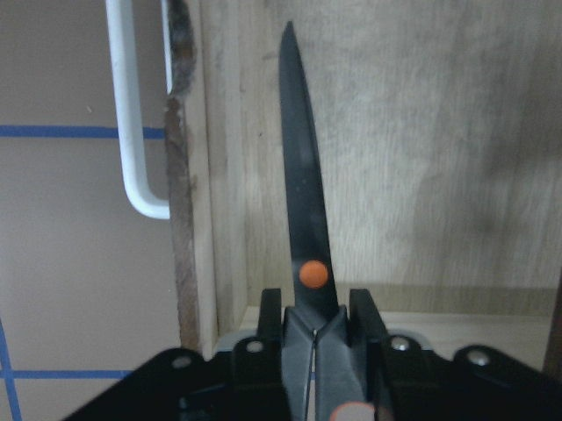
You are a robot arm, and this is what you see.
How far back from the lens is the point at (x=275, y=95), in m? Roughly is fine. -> 0.23 m.
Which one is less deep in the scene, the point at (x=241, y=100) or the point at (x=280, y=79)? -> The point at (x=280, y=79), by the look of it.
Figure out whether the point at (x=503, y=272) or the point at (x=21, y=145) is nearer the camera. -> The closer one is the point at (x=503, y=272).
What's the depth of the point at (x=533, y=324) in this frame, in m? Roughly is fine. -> Around 0.25 m.
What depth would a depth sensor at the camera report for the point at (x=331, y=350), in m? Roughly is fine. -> Approximately 0.15 m.
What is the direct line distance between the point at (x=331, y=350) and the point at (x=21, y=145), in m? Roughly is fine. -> Around 0.33 m, point to point.
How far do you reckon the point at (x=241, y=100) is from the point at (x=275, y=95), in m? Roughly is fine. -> About 0.02 m.
